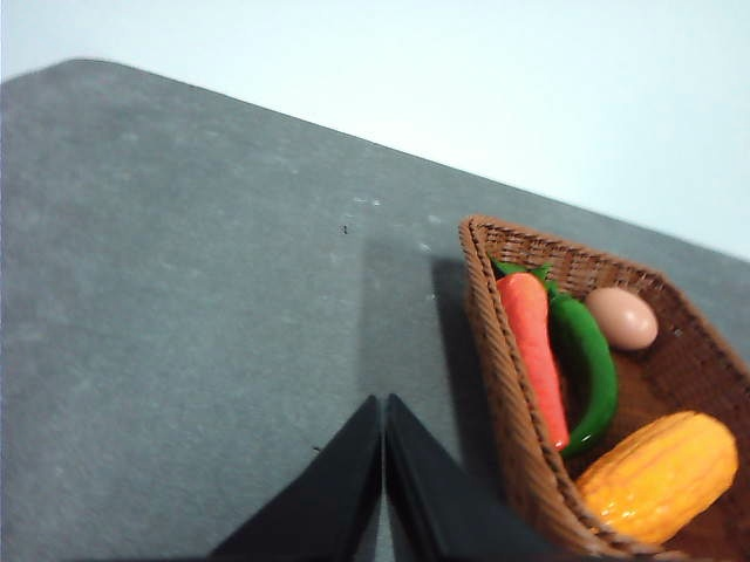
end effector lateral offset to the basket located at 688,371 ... right 0.220 m
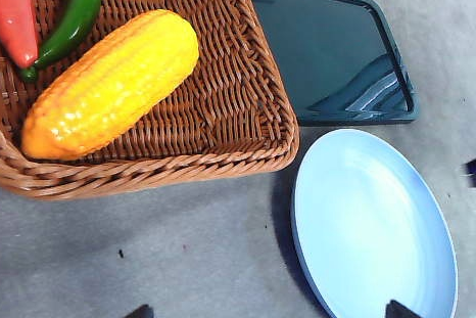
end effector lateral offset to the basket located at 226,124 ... left 0.034 m
